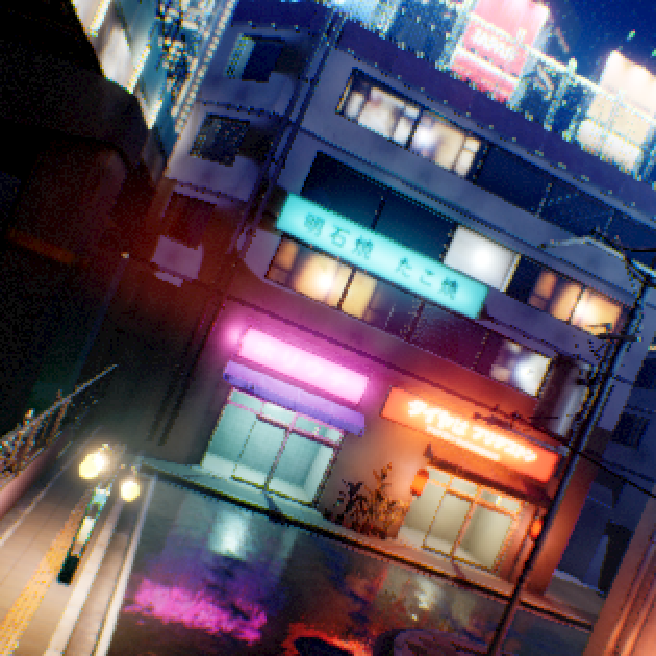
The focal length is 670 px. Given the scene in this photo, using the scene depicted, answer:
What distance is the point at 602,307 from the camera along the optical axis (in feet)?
83.1

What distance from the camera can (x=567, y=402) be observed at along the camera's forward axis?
13.7 metres

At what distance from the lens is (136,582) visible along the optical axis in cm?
1272

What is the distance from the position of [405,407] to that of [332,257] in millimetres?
5869

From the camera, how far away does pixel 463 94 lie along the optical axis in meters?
23.4

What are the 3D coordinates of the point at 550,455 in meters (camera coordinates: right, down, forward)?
(8.42, 4.81, 24.61)

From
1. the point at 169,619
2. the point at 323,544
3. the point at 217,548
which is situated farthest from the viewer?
the point at 323,544

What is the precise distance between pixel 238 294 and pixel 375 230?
540 cm

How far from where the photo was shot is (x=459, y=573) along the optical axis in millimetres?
22610

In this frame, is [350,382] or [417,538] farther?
[417,538]

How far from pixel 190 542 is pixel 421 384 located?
1056cm

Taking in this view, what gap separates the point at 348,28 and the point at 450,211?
22.7ft

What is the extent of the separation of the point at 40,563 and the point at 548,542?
19.2 meters

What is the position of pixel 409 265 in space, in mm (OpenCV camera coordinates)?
(2842, -2137, 23186)

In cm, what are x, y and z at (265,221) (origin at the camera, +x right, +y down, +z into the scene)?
(-204, -347, 2236)

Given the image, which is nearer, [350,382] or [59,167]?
[59,167]

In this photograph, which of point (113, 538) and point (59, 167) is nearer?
point (113, 538)

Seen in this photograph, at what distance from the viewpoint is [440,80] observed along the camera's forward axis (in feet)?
76.3

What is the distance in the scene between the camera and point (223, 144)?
24.0 metres

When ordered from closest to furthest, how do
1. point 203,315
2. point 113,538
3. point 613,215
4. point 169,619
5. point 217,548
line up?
1. point 169,619
2. point 113,538
3. point 217,548
4. point 203,315
5. point 613,215

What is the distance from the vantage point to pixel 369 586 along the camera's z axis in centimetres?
1806

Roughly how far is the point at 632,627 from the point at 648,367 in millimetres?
23343

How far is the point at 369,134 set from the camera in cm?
2288
